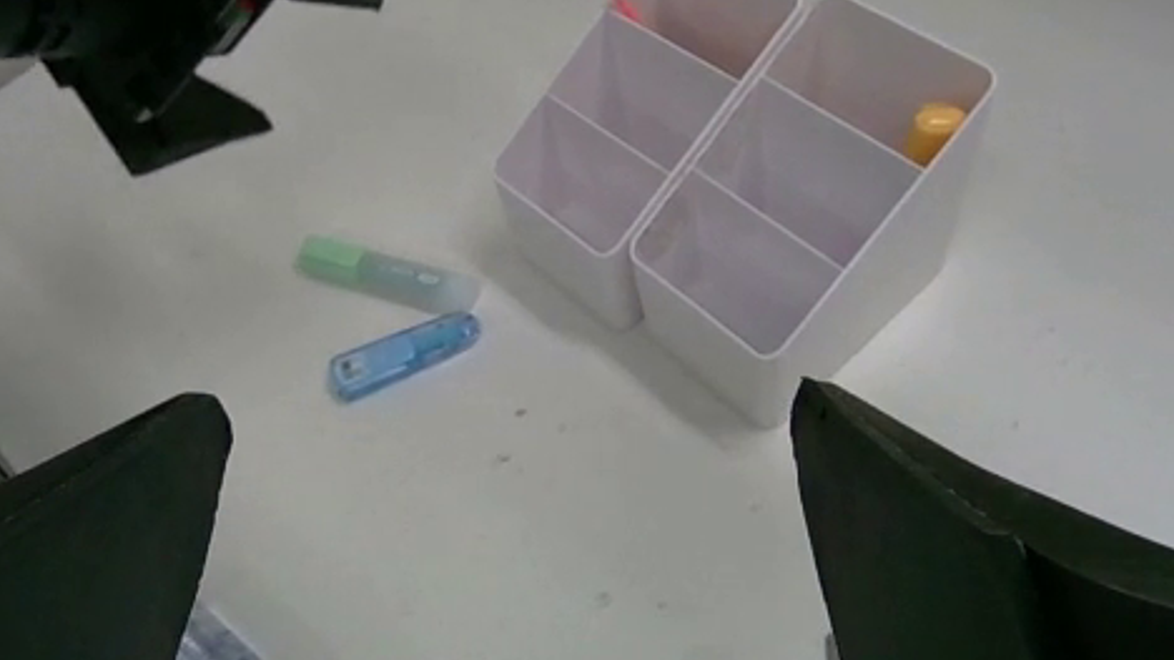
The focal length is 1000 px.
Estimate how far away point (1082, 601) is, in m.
0.070
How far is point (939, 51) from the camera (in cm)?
43.4
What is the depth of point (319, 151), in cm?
66.0
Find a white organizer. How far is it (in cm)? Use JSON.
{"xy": [706, 179], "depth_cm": 46.7}
